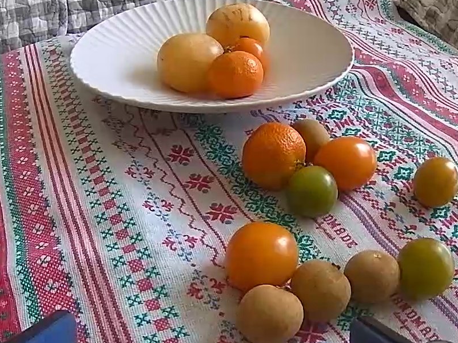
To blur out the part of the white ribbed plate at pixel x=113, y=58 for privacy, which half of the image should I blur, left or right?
left
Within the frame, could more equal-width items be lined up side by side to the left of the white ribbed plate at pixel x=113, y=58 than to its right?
no
